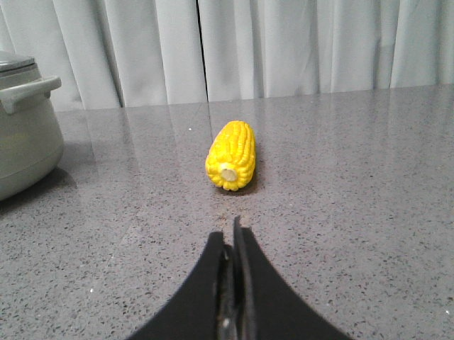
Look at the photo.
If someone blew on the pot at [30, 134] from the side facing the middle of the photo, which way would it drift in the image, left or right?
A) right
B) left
B
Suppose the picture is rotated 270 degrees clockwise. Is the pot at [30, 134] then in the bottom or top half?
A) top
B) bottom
B
